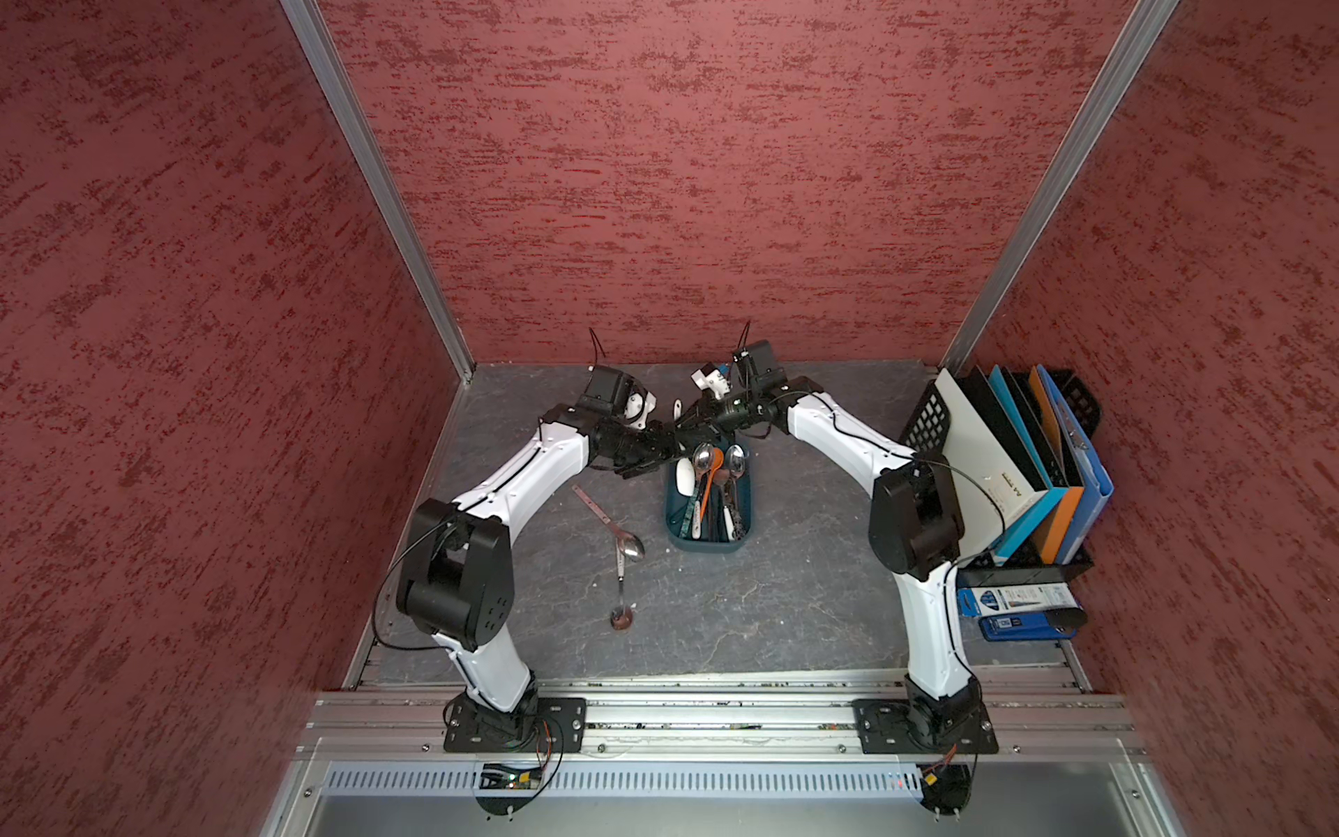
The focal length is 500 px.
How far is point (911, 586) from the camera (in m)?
0.597
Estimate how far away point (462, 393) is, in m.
1.233
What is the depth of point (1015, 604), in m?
0.858
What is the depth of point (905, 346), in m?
1.228
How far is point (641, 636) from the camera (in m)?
0.840
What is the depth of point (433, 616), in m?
0.478
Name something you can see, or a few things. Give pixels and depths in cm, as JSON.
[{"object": "orange folder", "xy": [1052, 547], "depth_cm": 81.4}, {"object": "blue box under rack", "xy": [1005, 613], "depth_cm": 84.8}, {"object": "teal folder", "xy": [1012, 543], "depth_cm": 78.5}, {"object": "blue binder", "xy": [1099, 487], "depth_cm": 69.3}, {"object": "aluminium front rail", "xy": [622, 727], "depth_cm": 76.4}]
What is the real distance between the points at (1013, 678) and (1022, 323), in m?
0.661
